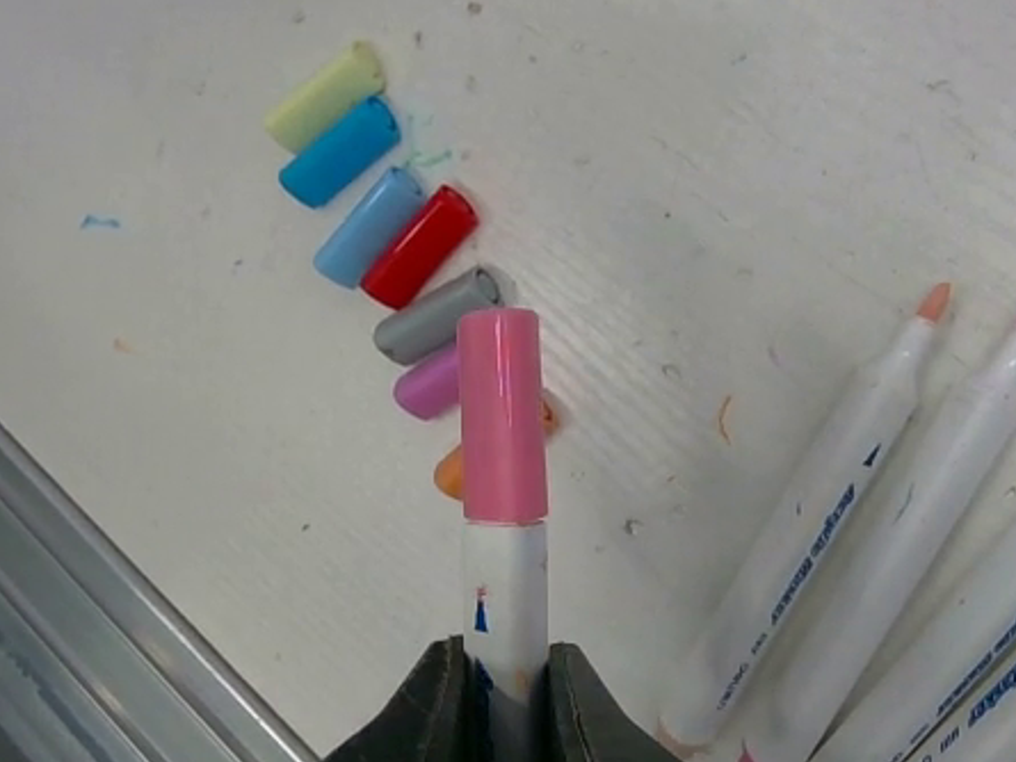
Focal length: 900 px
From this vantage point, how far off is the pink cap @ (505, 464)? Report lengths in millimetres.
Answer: 125 mm
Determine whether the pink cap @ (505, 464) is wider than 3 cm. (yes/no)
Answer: no
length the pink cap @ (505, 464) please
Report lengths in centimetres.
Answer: 3.0 cm
